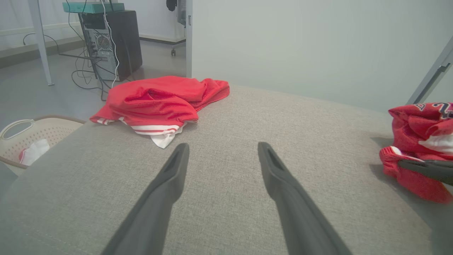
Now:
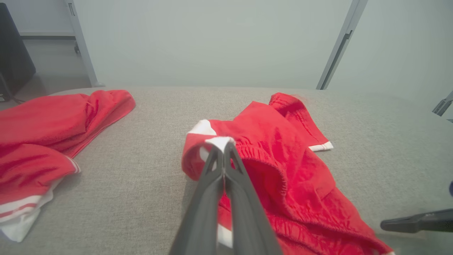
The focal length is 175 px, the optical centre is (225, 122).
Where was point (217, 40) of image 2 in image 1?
[297, 56]
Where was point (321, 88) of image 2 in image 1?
hidden
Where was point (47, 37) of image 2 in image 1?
[153, 40]
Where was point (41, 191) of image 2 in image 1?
[179, 124]
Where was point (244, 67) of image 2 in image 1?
[318, 84]
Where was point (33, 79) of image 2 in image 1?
[140, 70]
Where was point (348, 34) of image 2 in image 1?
[444, 67]
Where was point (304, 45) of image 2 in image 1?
[389, 70]
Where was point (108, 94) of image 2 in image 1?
[214, 81]
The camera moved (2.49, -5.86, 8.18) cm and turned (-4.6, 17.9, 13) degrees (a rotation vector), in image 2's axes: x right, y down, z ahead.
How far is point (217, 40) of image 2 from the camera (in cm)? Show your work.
Match in image 1: (297, 56)
Lens distortion: small
Corrected for the turn = (297, 56) rotated by (4.6, -17.9, -13) degrees = (223, 36)
Disparity in x = 223 - 217 = 6 px, too small to triangulate
Depth ≈ 64.1 cm
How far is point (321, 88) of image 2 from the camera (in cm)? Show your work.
Match in image 1: hidden, so can't triangulate
Depth ≈ 83.9 cm
